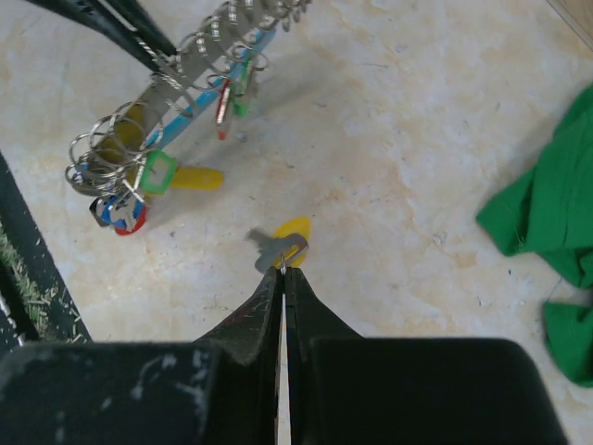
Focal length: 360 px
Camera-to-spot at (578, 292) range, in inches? 11.2 inches
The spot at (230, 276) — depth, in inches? 10.6 inches
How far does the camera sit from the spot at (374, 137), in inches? 11.1 inches
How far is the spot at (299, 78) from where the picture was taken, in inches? 11.1 inches
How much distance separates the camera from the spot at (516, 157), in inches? 11.4 inches
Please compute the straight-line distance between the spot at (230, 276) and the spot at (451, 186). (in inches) 7.3 inches
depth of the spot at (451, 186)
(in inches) 11.2 inches
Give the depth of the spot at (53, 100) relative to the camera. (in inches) 10.6 inches
